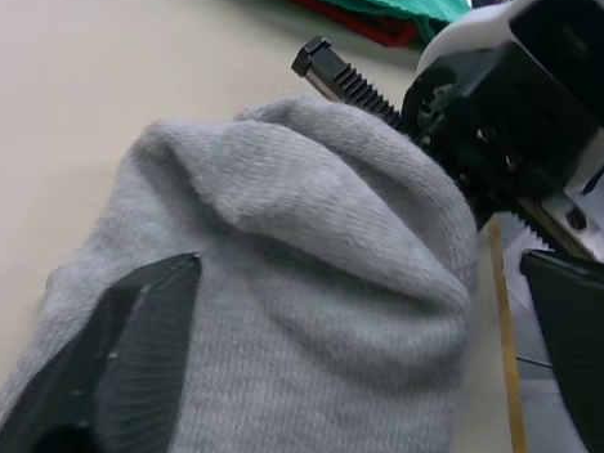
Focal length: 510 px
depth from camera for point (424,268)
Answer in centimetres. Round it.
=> 10cm
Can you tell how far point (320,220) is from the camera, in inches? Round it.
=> 4in
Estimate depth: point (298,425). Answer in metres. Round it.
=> 0.10m
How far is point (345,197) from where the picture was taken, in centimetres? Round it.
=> 10cm
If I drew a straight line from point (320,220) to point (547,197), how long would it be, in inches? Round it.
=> 3in
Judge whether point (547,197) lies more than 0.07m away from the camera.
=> yep
